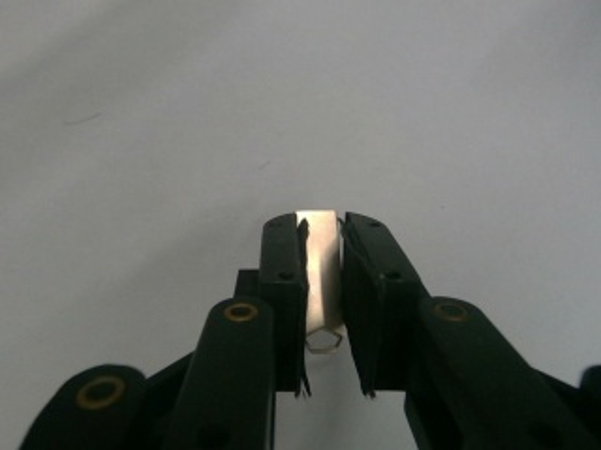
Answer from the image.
From the camera, how far is the spot at 543,205 in cm? Answer: about 15.1 cm
Is the spot at 265,274 more in the foreground than the spot at 102,233? (yes/no) Answer: yes
Looking at this photo, is the spot at 491,135 or the spot at 342,289 farther from where the picture was taken? Answer: the spot at 491,135
Give me the depth of the spot at 25,218. Answer in cm. Answer: about 11.6 cm
Could you estimate how far the spot at 562,77 is from the camera in cm? Answer: about 17.5 cm
